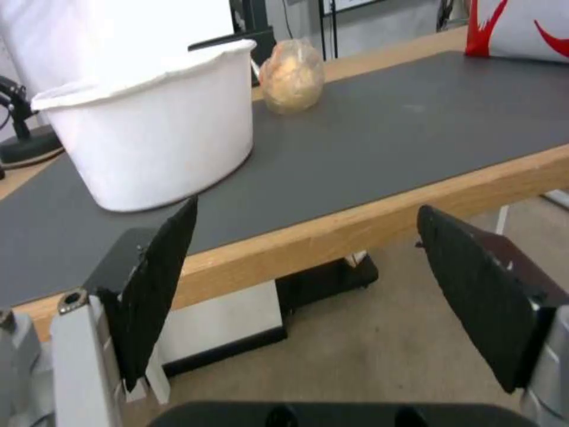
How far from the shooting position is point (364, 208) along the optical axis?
239mm

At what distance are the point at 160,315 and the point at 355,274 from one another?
4.072 feet

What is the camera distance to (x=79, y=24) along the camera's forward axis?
0.709m

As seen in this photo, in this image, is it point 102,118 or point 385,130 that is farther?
point 385,130

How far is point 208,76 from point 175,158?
0.214 feet

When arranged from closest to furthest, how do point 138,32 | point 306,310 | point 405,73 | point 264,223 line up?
1. point 264,223
2. point 405,73
3. point 138,32
4. point 306,310

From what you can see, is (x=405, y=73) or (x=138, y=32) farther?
(x=138, y=32)

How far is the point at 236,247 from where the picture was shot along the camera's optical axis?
22.9cm

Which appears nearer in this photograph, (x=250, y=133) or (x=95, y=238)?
(x=95, y=238)

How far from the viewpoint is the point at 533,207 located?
1483 mm

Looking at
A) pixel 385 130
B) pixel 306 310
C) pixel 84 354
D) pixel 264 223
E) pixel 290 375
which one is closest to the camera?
pixel 84 354

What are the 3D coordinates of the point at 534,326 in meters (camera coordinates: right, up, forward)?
(0.063, -0.021, 0.072)

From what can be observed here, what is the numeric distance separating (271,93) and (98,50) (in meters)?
0.569

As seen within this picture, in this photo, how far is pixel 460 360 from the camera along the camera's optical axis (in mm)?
966

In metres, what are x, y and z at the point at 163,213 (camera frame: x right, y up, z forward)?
(-0.118, 0.002, 0.284)

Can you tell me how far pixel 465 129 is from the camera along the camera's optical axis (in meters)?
0.306

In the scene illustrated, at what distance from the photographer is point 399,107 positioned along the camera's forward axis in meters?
0.394

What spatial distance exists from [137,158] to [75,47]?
2.177ft

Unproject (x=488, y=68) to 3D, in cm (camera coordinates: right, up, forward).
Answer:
(32.5, 17.5, 45.6)

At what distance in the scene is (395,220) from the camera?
0.238 m

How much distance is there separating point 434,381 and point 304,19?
104.44 inches

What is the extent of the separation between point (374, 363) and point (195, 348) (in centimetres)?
69.1

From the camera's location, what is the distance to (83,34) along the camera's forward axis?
2.354ft
